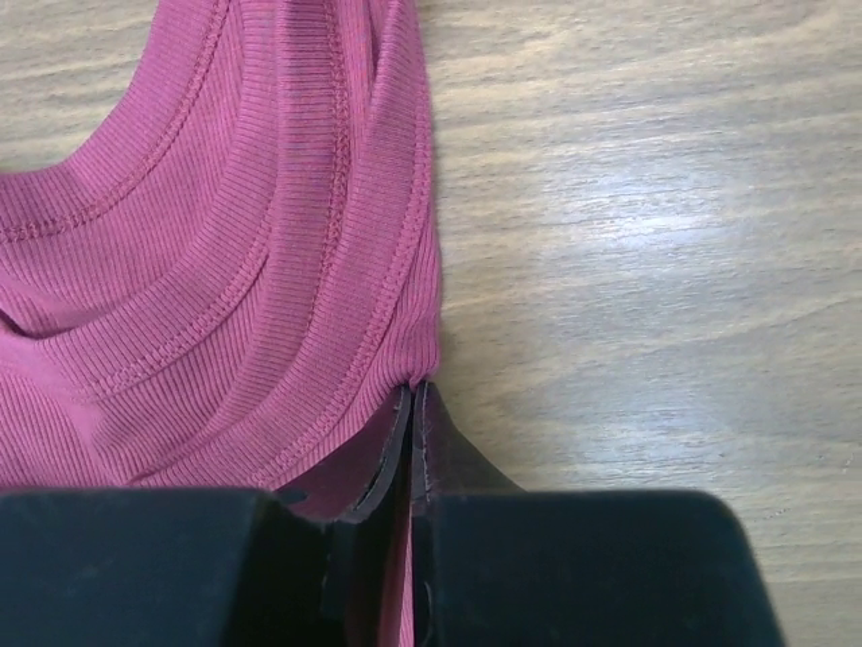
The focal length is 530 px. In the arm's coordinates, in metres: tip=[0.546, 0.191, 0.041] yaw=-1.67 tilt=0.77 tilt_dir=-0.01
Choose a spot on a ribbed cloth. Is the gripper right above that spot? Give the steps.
Ribbed cloth: pixel (220, 275)
Spot straight below the gripper: (416, 393)
Error right in the image ≈ -0.055 m
Error up in the image ≈ 0.035 m
Image right, in the arm's axes = (cos(yaw), sin(yaw)) = (cos(-1.67), sin(-1.67)) = (-0.099, -0.995)
Image up, in the arm's axes = (-sin(yaw), cos(yaw)) = (0.995, -0.099)
Move = error right × image right + error up × image up = -0.055 × (-0.099, -0.995) + 0.035 × (0.995, -0.099) = (0.040, 0.051) m
New position = tip + move = (0.546, 0.191) + (0.040, 0.051) = (0.586, 0.242) m
Length of the move = √(0.040² + 0.051²) = 0.065 m
Lined up (within 0.02 m)? 0.065 ≥ 0.02, so no
